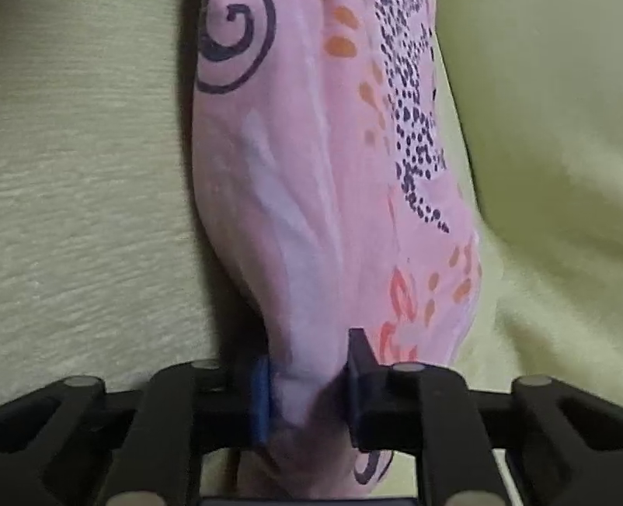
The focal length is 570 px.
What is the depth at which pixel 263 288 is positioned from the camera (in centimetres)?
11.5

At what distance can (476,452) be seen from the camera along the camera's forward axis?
0.070 m

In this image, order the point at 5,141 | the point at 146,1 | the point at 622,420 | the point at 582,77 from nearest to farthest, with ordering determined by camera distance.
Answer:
1. the point at 622,420
2. the point at 5,141
3. the point at 146,1
4. the point at 582,77

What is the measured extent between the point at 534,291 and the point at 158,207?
0.530 m

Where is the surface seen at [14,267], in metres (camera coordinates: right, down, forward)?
(-0.053, 0.004, 0.095)

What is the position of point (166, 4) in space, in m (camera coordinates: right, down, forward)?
(-0.039, -0.067, 0.142)

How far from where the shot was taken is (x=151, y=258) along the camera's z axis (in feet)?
0.418

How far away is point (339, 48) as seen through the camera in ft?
0.496

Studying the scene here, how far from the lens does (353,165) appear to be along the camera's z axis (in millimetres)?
148

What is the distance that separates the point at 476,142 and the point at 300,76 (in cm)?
49.0

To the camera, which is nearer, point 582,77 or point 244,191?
point 244,191

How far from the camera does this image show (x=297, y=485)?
11.7 centimetres

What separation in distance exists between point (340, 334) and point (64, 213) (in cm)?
6.0

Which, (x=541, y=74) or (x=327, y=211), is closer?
(x=327, y=211)

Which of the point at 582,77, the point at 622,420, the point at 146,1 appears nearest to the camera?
the point at 622,420

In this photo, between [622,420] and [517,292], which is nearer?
[622,420]

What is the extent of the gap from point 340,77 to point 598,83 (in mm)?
462

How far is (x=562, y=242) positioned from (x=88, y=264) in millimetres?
552

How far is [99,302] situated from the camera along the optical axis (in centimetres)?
11.2

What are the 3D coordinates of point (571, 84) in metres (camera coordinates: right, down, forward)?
(0.257, -0.161, 0.512)

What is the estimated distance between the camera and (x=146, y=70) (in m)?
0.133

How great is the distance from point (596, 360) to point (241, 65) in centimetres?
53.5

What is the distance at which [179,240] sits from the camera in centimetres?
13.6
